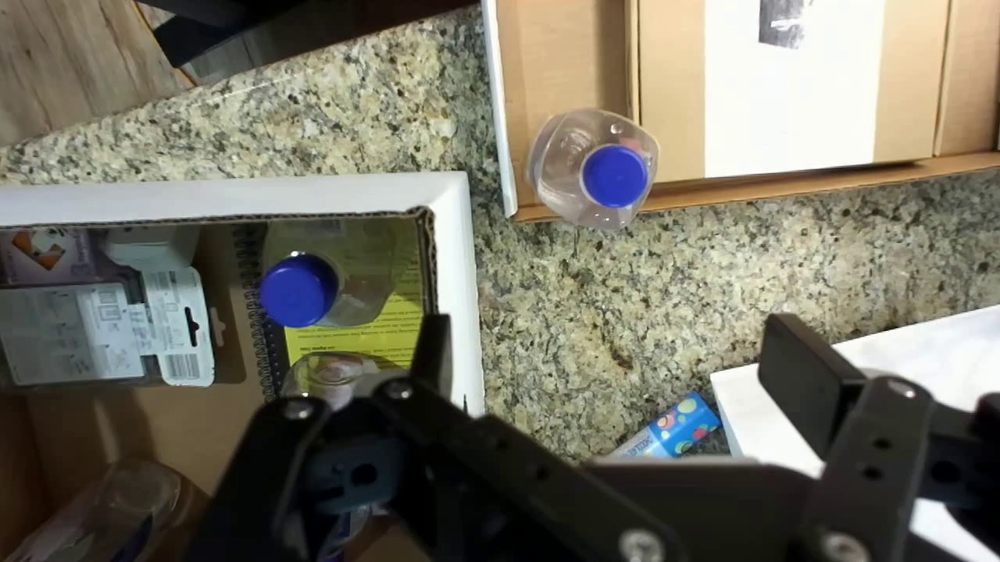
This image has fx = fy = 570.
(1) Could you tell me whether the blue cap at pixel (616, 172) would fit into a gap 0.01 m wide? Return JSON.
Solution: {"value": false}
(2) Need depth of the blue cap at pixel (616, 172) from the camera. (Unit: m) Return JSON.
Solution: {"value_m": 0.278}
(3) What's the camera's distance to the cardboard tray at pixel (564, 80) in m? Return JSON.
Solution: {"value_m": 0.438}
